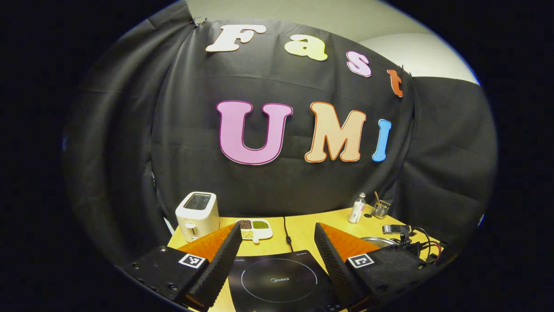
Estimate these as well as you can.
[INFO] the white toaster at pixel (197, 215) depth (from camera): 375 mm
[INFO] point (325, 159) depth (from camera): 655 mm
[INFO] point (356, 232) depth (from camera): 524 mm
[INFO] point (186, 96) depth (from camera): 504 mm
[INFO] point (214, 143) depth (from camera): 568 mm
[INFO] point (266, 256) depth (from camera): 353 mm
